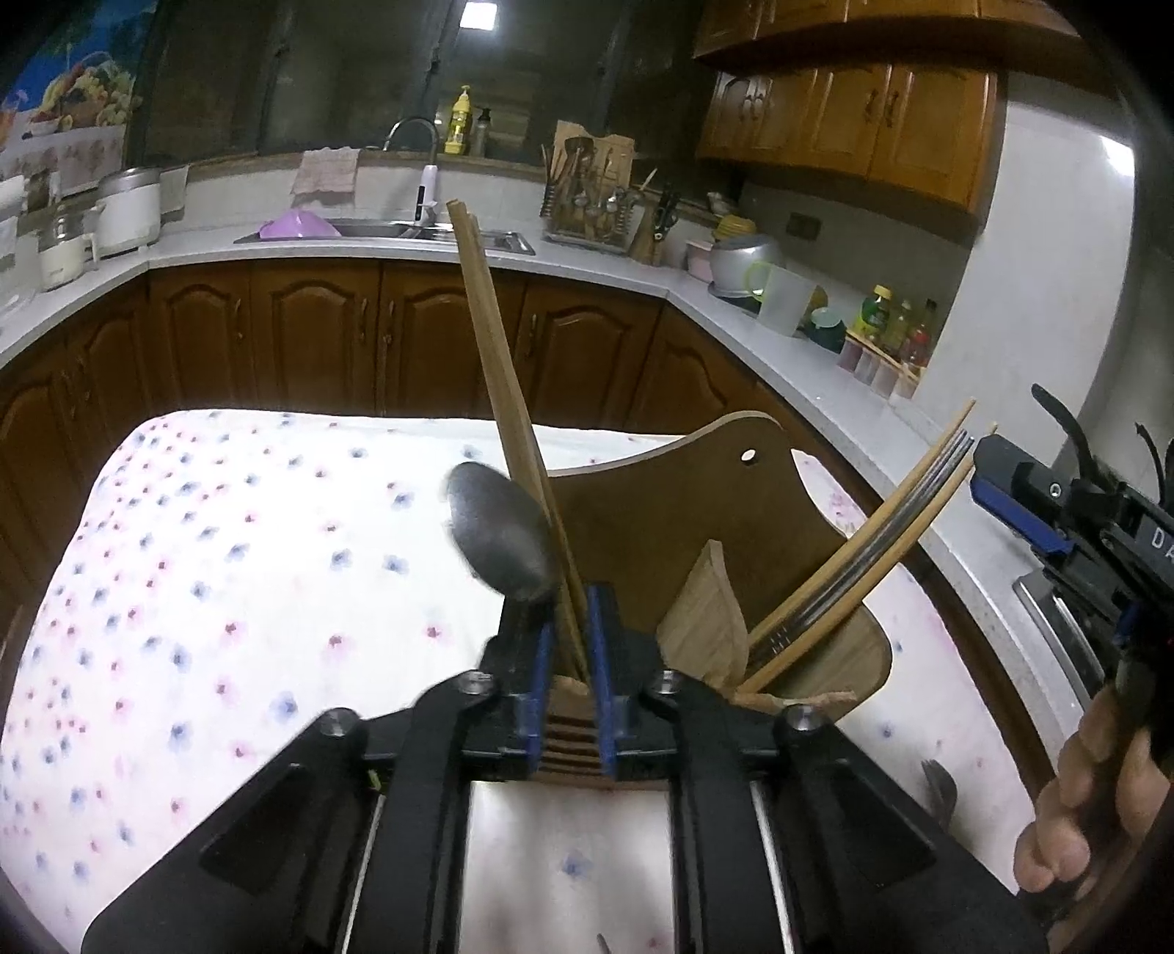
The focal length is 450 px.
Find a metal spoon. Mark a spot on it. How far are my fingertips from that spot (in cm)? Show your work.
Where the fingertips would meet: at (564, 600), depth ≈ 13.1 cm
Metal spoon: at (499, 528), depth ≈ 9.8 cm
Ahead = object depth − fingertip depth = 9.8 − 13.1 = -3.3 cm
Right of the fingertips ≈ -1.4 cm
Down from the fingertips ≈ -2.5 cm
Straight-line distance = √(ahead² + right² + down²) = √((-3.3)² + (-1.4)² + (-2.5)²) = 4.4 cm
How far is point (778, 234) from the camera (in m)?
1.344
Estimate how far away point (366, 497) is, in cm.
32.0
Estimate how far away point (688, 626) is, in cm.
16.3
